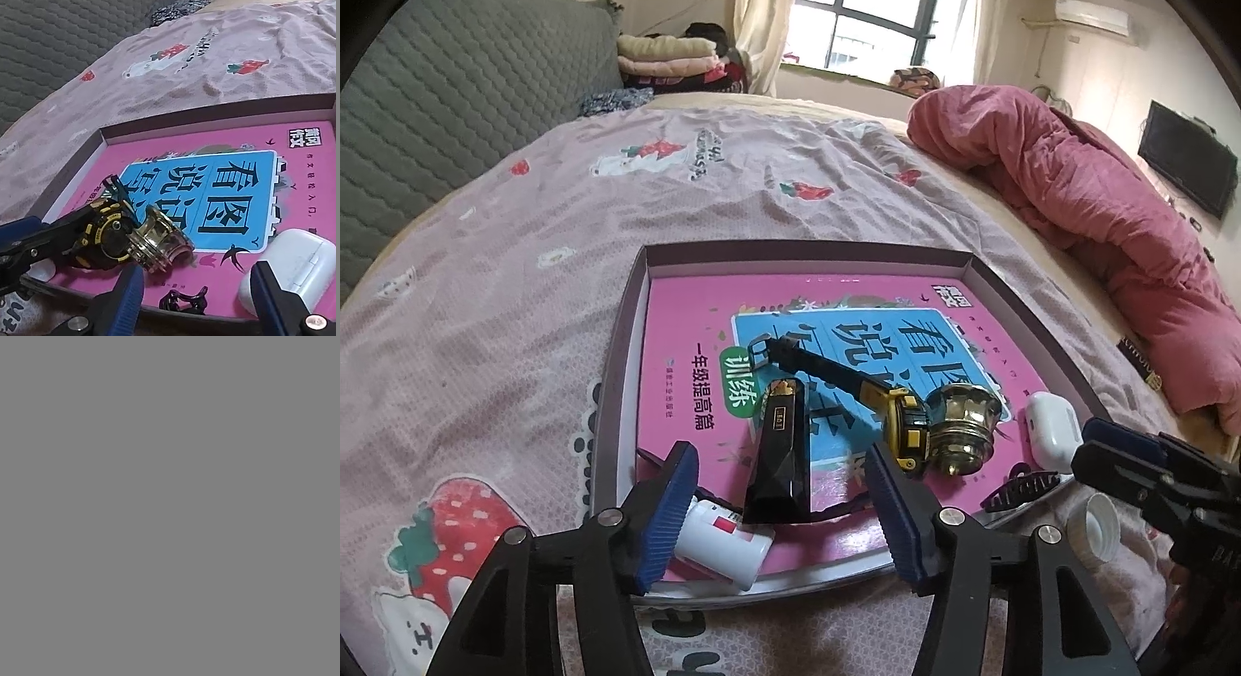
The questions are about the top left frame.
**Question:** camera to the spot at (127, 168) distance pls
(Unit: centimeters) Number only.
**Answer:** 32.3

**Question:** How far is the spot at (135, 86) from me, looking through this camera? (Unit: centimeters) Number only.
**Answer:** 54.2

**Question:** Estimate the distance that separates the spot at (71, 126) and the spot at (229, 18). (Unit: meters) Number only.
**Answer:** 0.552

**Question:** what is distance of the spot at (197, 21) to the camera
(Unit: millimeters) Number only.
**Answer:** 817

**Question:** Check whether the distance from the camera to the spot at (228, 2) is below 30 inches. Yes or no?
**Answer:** no

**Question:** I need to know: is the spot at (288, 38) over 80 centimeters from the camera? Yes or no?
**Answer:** no

